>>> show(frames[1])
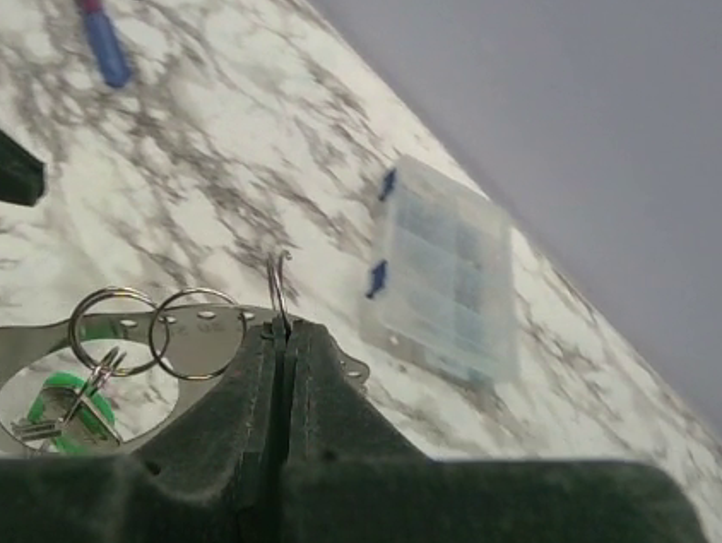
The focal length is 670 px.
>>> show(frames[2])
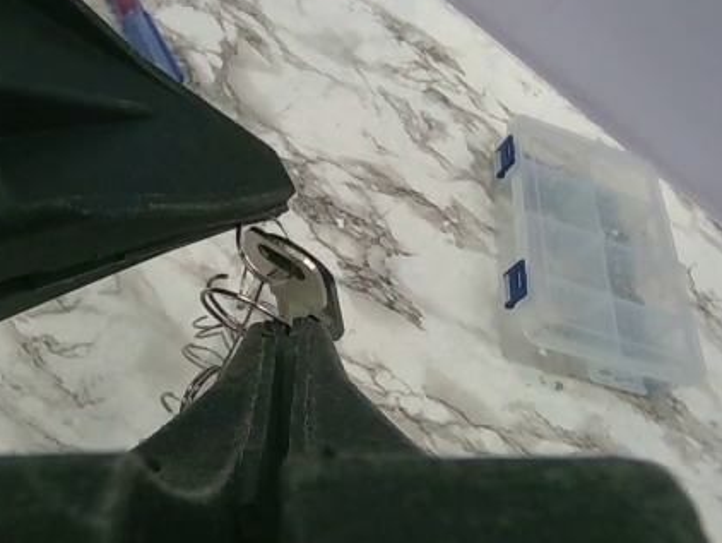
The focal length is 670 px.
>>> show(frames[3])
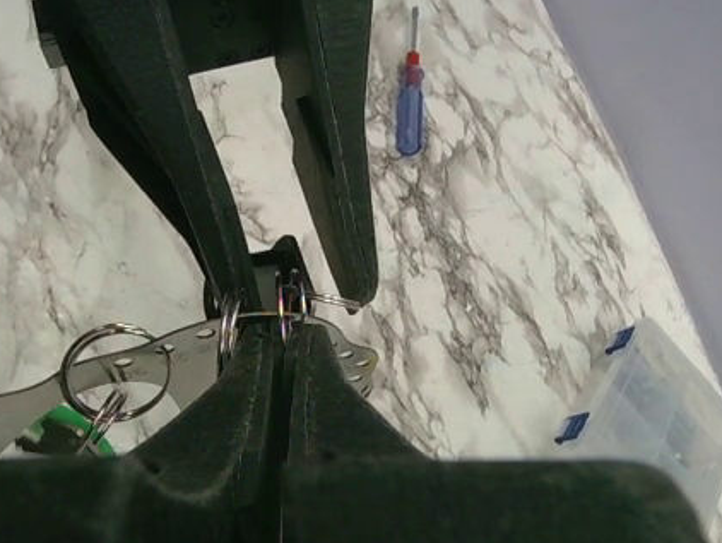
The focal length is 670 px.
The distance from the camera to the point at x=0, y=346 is 14.8 inches.
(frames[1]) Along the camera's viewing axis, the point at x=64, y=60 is 21.0 inches out.
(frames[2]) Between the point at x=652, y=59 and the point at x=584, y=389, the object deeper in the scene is the point at x=652, y=59.
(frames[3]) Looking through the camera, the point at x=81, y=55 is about 5.9 inches away.
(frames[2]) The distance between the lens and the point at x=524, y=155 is 20.0 inches.
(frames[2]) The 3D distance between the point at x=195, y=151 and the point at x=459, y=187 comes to 16.2 inches.
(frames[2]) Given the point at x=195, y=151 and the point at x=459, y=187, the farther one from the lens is the point at x=459, y=187.
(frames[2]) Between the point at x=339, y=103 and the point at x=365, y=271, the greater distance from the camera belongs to the point at x=339, y=103.
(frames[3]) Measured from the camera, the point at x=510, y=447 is 21.1 inches away.
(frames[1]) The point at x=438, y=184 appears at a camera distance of 25.6 inches.
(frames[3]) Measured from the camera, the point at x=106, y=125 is 6.6 inches away.
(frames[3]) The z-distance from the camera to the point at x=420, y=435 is 19.6 inches.
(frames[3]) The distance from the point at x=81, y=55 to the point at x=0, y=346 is 11.2 inches.
